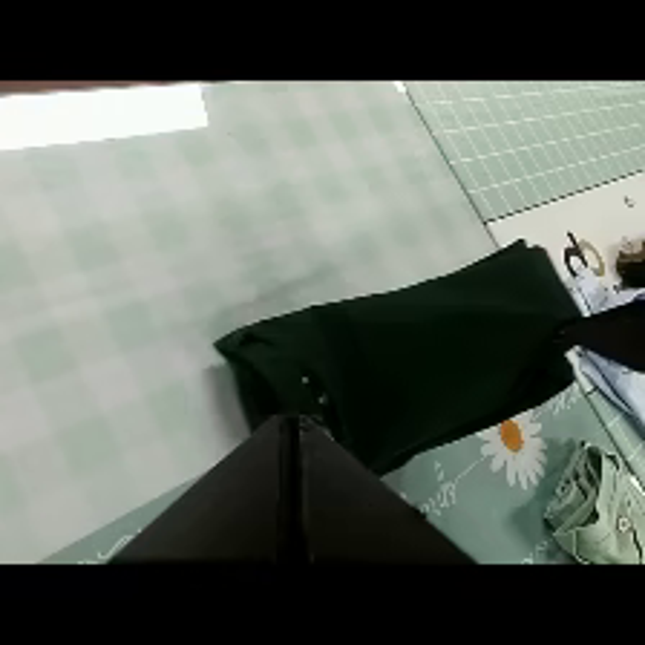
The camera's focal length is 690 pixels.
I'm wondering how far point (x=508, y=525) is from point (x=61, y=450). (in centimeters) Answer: 46.6 centimeters
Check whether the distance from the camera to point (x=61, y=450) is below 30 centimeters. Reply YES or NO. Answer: NO
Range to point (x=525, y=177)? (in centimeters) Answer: 104.7 centimeters
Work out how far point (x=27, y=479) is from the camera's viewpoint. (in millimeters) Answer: 482 millimeters
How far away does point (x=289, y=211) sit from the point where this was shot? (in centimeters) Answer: 73.3 centimeters
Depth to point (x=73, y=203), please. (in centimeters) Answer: 59.1 centimeters
